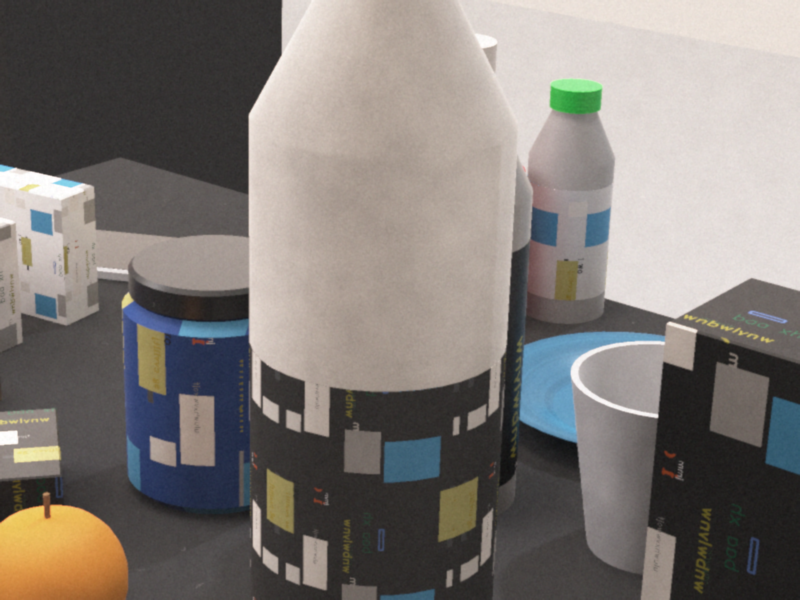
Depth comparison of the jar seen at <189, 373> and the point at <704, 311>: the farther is the jar seen at <189, 373>.
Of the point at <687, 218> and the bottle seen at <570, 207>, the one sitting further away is the point at <687, 218>.
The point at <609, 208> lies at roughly 100 centimeters from the camera.
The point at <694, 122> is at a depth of 482 centimeters.
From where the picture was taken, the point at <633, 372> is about 78 centimeters away.
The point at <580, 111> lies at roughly 98 centimeters from the camera.
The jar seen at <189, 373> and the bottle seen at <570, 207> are 31 centimeters apart.
